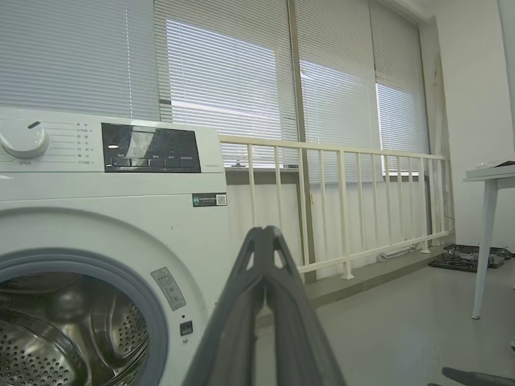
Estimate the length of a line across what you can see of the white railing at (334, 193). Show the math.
Real size ~ 77.5 cm
Edge pixels: (329, 266), (339, 145)
Size in the image = sqrt((339 - 329)**2 + (266 - 145)**2) = 121 px
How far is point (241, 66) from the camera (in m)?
1.58
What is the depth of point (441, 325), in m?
1.25
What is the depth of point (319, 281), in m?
1.80
